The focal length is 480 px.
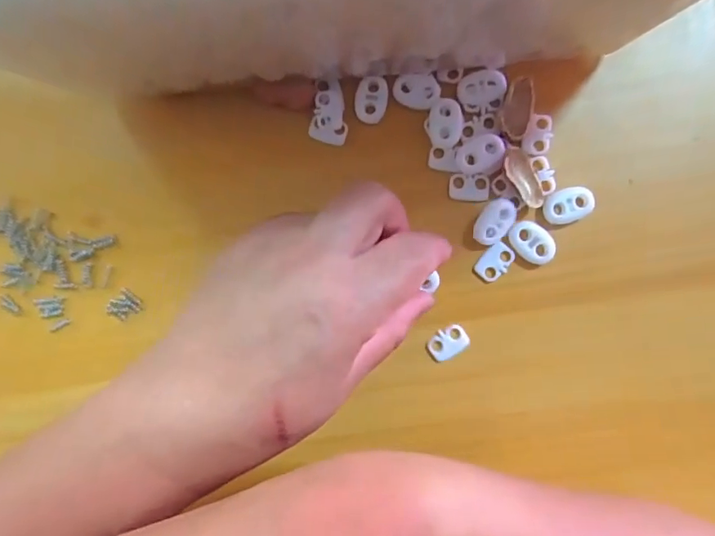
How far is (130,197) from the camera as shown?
24.3cm

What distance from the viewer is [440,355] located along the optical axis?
22.7 cm

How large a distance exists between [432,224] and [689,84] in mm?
134

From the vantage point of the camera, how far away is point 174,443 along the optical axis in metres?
0.163

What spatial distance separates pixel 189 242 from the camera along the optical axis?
0.242m

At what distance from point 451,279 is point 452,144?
0.208ft

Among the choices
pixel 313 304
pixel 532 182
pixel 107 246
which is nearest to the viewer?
pixel 313 304

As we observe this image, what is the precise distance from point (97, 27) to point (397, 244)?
13.3 cm

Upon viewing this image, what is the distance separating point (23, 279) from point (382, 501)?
0.221 meters

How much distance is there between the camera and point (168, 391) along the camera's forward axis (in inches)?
6.55

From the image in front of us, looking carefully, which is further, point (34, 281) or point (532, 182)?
point (34, 281)

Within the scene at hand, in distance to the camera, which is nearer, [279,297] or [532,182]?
[279,297]

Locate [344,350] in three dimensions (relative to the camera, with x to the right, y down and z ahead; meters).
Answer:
(-0.004, 0.028, 0.164)

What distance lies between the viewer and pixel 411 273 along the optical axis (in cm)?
17.8

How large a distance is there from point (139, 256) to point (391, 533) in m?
0.184

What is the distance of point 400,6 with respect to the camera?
217mm

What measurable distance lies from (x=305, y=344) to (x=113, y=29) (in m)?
0.136

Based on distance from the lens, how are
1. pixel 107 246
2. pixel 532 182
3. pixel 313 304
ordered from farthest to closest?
pixel 107 246 > pixel 532 182 > pixel 313 304

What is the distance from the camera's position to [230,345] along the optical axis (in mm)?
164

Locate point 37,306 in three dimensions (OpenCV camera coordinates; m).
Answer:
(-0.162, 0.020, 0.244)

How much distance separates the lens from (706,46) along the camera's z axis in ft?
0.721

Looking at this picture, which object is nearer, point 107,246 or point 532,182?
point 532,182

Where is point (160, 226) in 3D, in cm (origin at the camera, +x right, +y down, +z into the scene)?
(-9.9, -2.1, 24.2)
